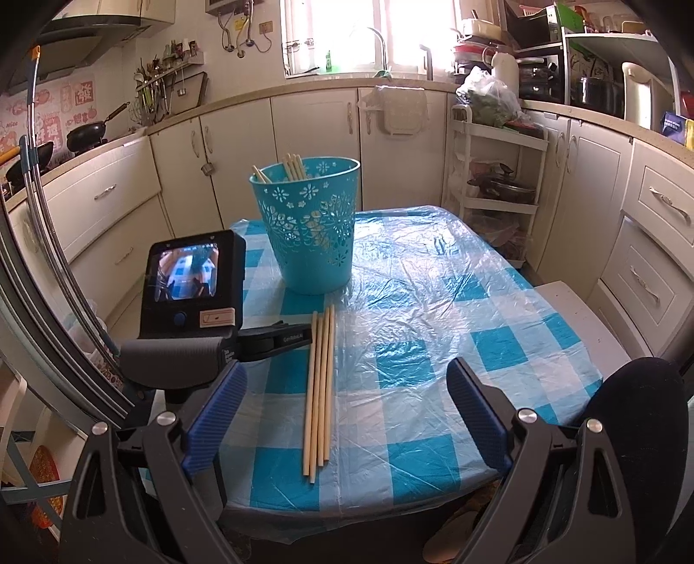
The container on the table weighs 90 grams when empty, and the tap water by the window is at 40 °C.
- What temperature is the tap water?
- The tap water is at 40 °C.
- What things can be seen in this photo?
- There is a checked table, a container with cut-out flowers, some sticks, a small screen, gripper jaws, cabinets, pans, a wheeled-style shelf rack and a window.
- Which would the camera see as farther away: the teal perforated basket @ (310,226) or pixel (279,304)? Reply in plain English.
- Looks like pixel (279,304).
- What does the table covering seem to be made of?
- It seems to be made of thin, shiny plastic.
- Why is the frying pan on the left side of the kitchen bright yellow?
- It isn't yellow; it's black.
